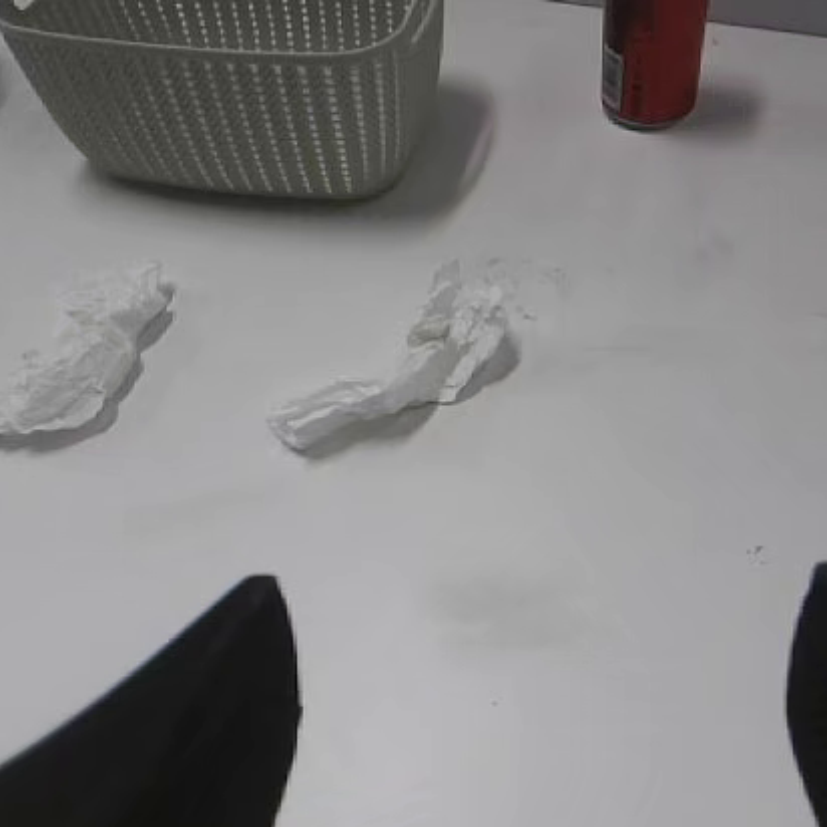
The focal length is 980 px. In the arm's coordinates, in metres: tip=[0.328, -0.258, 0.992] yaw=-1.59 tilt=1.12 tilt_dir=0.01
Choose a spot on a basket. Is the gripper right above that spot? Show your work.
Basket: at (288, 99)
Going straight down, the gripper lands: below the image
Gap right in the image: about -0.124 m
Gap up in the image: about 0.367 m
Image right, in the arm's axes = (cos(yaw), sin(yaw)) = (cos(-1.59), sin(-1.59)) = (-0.019, -1.000)
Image up, in the arm's axes = (-sin(yaw), cos(yaw)) = (1.000, -0.019)
Move = gap right * image right + gap up * image up = -0.124 * (-0.019, -1.000) + 0.367 * (1.000, -0.019) = (0.369, 0.117) m
Target = tip + move = (0.328, -0.258) + (0.369, 0.117) = (0.697, -0.141) m
Distance to move = sqrt(0.369^2 + 0.117^2) = 0.387 m
Lined up (within 0.02 m)? 0.387 >= 0.02, so no
